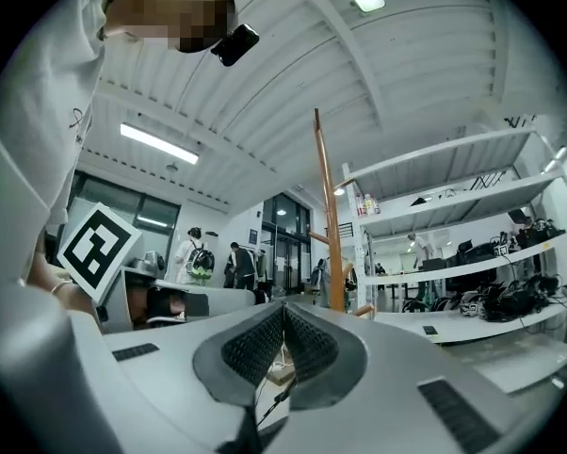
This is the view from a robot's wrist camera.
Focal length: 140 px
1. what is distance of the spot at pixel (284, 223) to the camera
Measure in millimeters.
5566 mm
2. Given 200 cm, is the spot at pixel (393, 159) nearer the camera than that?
yes
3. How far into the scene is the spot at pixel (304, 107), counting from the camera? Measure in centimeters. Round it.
140 cm
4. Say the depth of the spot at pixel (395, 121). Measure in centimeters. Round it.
124 cm
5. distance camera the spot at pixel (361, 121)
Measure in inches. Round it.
58 in
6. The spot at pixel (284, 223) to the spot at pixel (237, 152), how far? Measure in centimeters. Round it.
382 cm
